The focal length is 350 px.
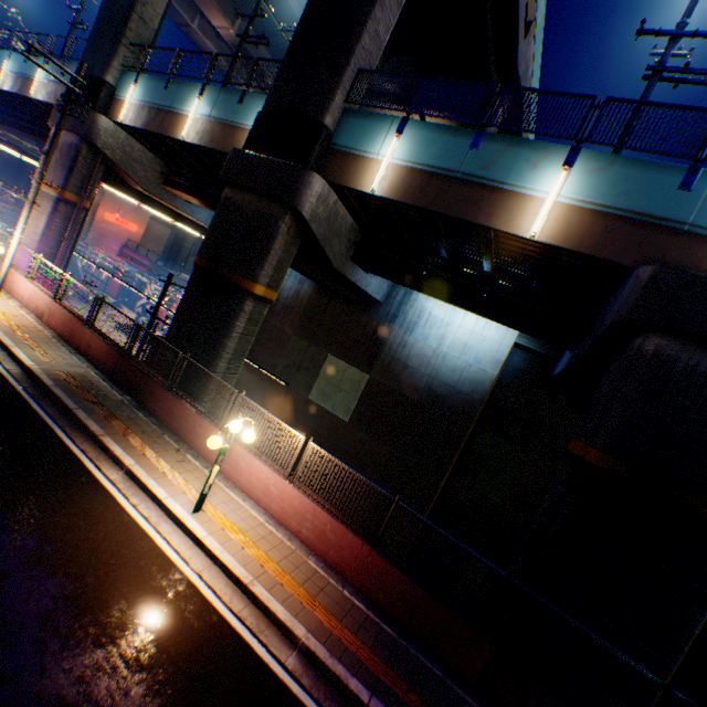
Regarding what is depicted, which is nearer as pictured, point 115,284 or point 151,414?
point 151,414

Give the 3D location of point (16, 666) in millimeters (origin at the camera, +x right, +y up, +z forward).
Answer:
(-4121, -3824, 4316)

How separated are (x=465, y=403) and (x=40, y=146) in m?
51.8

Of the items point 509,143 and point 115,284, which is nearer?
point 509,143

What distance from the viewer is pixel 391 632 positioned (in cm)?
716

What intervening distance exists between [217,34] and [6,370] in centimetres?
3897

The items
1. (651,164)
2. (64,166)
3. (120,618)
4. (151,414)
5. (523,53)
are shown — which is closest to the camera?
(120,618)

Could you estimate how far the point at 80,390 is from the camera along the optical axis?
10.6 m

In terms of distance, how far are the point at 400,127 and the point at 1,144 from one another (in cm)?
4988

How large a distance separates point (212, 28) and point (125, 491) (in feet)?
141

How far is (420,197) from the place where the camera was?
10766mm

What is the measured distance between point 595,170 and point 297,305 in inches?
669

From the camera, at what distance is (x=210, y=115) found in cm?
1495

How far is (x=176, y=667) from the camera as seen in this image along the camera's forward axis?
5066 millimetres

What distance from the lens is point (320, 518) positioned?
8375mm

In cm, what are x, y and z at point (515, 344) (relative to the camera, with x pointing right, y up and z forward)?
(821, 48, 1794)

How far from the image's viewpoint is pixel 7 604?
4875mm

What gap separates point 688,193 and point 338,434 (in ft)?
56.8

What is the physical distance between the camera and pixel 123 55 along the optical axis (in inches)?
696

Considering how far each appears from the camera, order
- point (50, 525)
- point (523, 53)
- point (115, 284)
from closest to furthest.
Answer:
1. point (50, 525)
2. point (523, 53)
3. point (115, 284)

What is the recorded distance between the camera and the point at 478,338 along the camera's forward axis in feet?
59.3

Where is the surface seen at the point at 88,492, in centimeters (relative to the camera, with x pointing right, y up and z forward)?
(-552, -289, 738)
